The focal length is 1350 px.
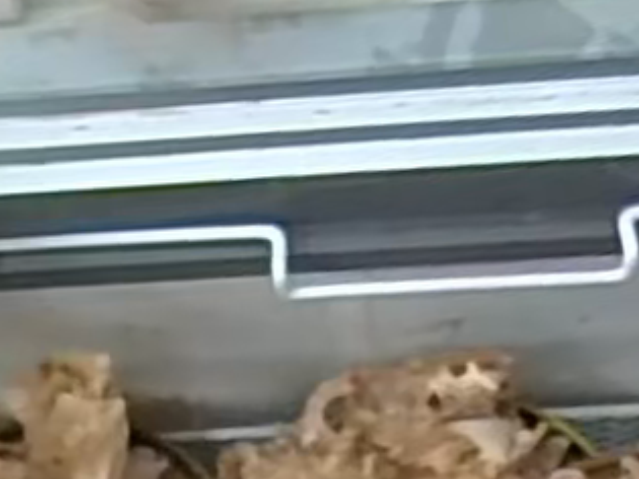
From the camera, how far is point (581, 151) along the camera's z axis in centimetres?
59.8

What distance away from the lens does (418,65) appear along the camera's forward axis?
58.0cm

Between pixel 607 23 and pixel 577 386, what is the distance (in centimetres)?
23.4

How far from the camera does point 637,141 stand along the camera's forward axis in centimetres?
59.4

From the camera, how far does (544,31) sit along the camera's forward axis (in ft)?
1.899

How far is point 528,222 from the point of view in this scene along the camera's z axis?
61.5cm

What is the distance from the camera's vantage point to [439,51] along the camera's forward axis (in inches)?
22.87

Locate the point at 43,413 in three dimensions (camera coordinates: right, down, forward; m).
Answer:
(-0.133, 0.083, 0.652)

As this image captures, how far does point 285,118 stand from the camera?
58.6 cm

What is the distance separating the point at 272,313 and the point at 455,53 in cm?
17.6

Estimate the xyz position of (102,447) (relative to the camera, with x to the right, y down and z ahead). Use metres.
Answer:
(-0.101, 0.096, 0.629)

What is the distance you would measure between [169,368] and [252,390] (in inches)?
1.78

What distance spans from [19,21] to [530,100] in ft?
0.759

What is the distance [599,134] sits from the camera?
1.950 ft

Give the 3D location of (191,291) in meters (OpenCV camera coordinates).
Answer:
(-0.063, 0.025, 0.666)

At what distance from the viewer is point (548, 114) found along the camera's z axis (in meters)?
0.591

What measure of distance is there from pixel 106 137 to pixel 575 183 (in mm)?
207
